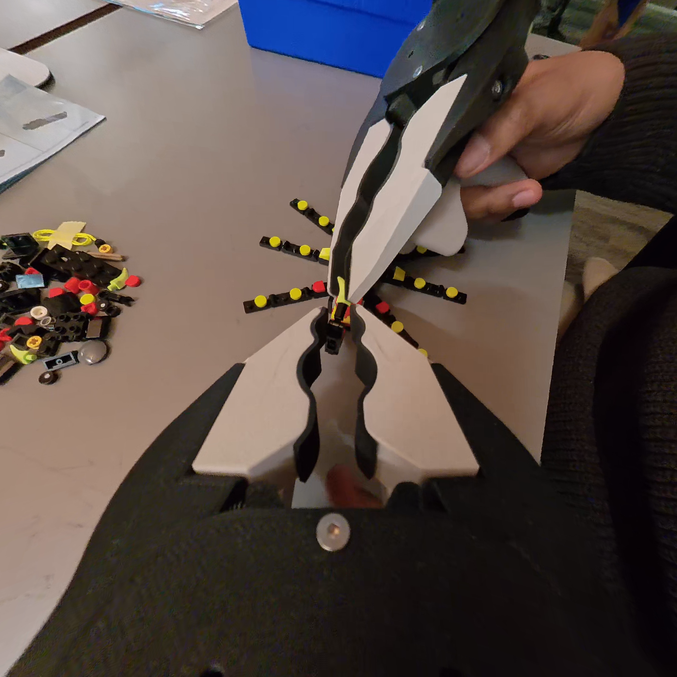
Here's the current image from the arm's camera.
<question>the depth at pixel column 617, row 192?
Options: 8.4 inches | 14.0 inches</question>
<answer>8.4 inches</answer>
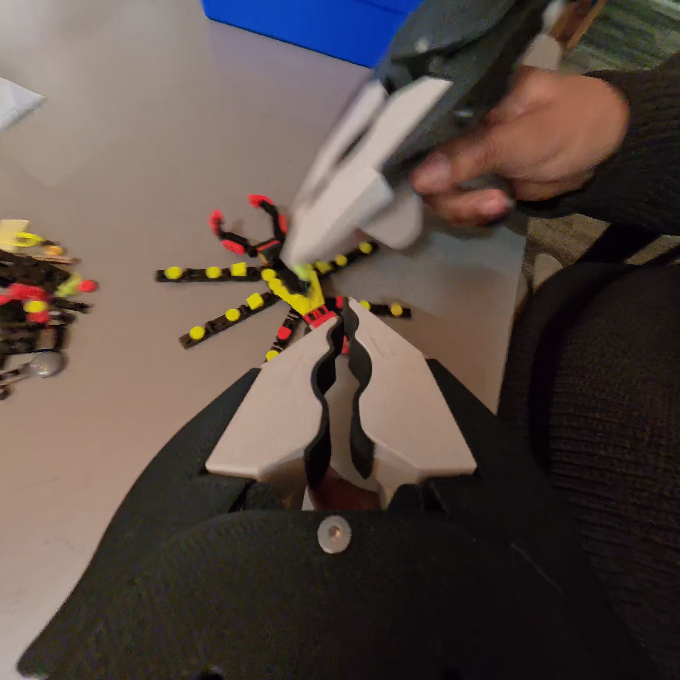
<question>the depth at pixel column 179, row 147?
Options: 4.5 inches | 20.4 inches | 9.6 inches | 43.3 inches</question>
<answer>9.6 inches</answer>
